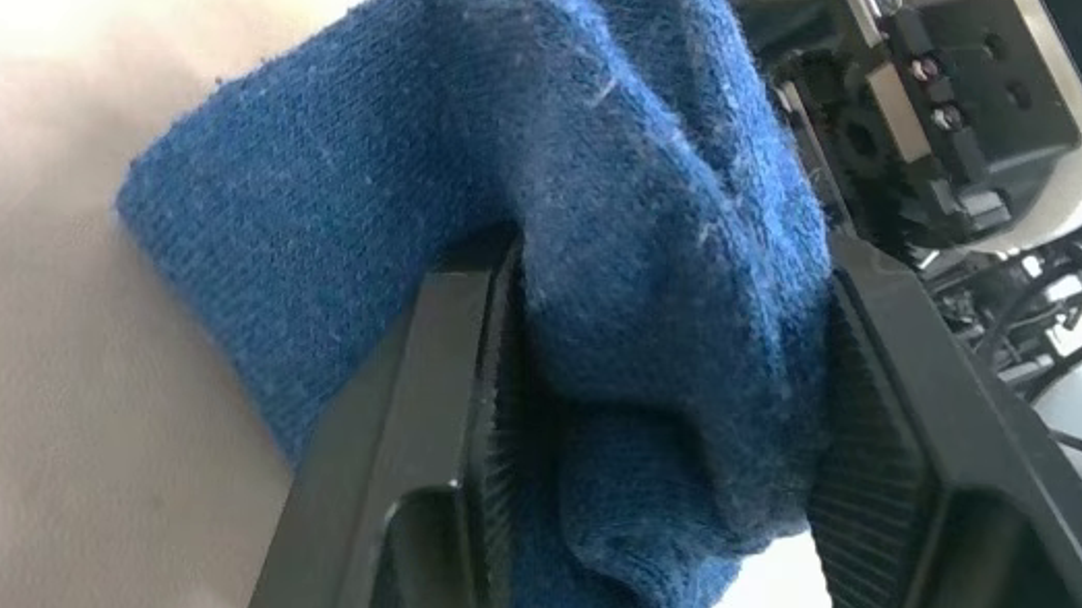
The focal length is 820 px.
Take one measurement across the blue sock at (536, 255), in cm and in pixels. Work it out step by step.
True size ≈ 6.7 cm
Edges: (360, 5), (746, 555)
Size in pixels = √((746 − 360)² + (555 − 5)²) = 672 px
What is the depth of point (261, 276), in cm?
8.6
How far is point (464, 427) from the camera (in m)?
0.060
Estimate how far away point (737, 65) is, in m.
0.074
